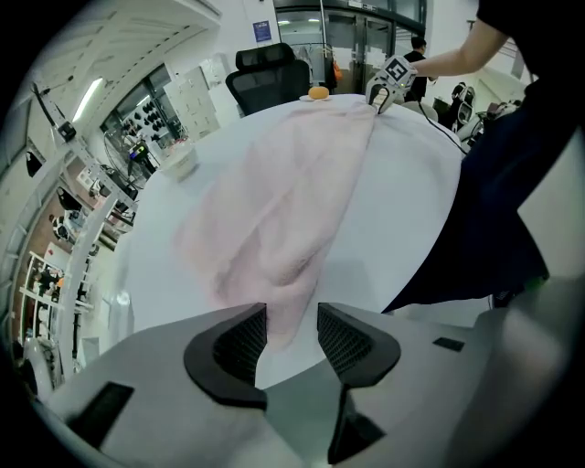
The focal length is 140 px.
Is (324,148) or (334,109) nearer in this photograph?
(324,148)

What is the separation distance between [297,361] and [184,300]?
136mm

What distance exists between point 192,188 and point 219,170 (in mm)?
65

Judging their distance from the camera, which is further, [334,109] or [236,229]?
[334,109]

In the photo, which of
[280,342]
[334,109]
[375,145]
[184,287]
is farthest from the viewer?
[334,109]

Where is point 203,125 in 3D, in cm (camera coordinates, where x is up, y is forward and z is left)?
(249.0, 232.9, 202.4)

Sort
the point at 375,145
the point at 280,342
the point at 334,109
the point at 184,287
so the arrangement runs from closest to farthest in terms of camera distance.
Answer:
1. the point at 280,342
2. the point at 184,287
3. the point at 375,145
4. the point at 334,109

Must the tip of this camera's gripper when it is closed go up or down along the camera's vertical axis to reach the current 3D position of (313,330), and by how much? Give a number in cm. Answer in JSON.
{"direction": "down", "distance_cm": 2.7}

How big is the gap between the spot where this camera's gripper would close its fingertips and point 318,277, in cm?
2.5

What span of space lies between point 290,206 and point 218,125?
3708 millimetres

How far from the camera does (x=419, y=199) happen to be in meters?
0.15

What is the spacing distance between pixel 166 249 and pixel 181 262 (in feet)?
0.16

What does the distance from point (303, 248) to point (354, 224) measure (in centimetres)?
6.4

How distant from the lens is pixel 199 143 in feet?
1.20

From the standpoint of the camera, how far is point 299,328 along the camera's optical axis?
0.10 m

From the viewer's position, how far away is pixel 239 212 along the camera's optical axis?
173 mm

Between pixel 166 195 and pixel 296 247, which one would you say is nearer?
pixel 296 247

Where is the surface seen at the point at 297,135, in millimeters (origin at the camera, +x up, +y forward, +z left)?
(218, 266, -12)

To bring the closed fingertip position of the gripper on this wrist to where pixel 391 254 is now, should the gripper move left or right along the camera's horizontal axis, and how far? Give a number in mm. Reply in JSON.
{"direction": "right", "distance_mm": 94}

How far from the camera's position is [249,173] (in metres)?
0.21

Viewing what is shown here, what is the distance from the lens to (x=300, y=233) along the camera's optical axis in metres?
0.14

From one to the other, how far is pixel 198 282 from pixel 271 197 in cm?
13.7

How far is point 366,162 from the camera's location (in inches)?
7.78

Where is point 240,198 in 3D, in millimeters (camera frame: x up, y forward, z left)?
(51, 187, 73)

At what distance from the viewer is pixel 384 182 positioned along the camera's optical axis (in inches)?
6.81

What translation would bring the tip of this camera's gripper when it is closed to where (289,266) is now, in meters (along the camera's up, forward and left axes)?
(0.024, 0.015, 0.011)

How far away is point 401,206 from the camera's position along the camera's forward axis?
5.92 inches
